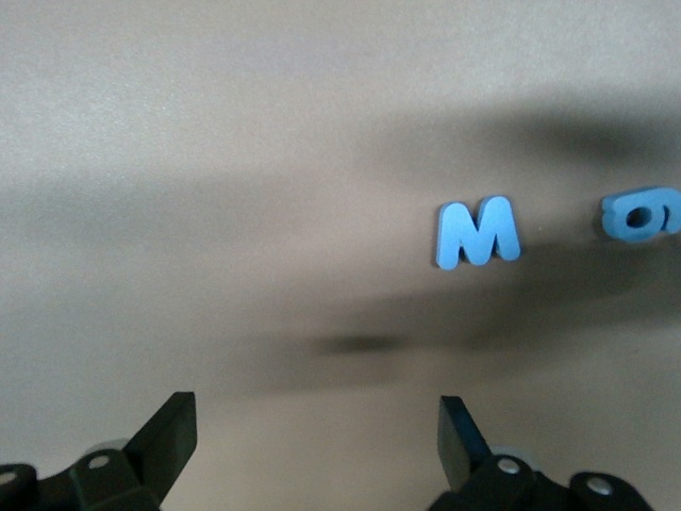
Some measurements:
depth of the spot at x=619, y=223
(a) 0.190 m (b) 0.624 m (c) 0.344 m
(a) 0.190 m
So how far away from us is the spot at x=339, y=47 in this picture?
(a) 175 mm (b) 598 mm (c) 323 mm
(a) 175 mm
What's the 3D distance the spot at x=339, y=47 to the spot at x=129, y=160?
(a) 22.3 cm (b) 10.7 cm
(b) 10.7 cm
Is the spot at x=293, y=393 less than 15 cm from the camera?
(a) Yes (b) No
(b) No
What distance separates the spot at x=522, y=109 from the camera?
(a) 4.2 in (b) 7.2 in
(b) 7.2 in
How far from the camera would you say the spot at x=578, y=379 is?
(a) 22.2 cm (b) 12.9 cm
(a) 22.2 cm
